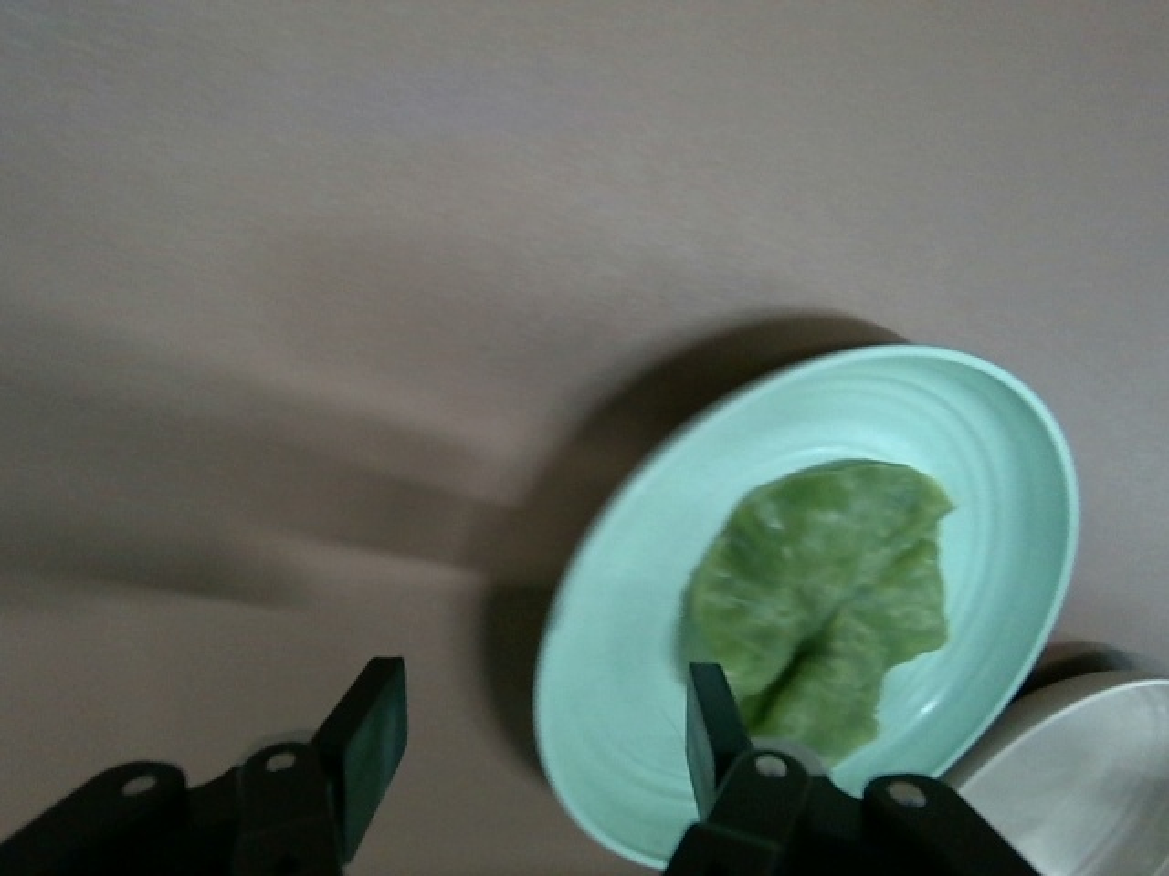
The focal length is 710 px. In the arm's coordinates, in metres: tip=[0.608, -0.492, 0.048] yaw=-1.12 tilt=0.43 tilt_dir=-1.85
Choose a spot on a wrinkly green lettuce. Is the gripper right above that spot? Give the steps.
Wrinkly green lettuce: pixel (813, 594)
Spot straight below the gripper: (500, 601)
Offset right in the image ~ 0.100 m
Offset up in the image ~ -0.013 m
Image right, in the arm's axes = (cos(yaw), sin(yaw)) = (cos(-1.12), sin(-1.12)) = (0.436, -0.900)
Image up, in the arm's axes = (-sin(yaw), cos(yaw)) = (0.900, 0.436)
Move = offset right * image right + offset up * image up = 0.100 * (0.436, -0.900) + (-0.013) * (0.900, 0.436) = (0.032, -0.096) m
New position = tip + move = (0.608, -0.492) + (0.032, -0.096) = (0.640, -0.588) m
Length of the move = sqrt(0.032**2 + (-0.096)**2) = 0.101 m
Lined up (within 0.02 m)? 0.101 >= 0.02, so no
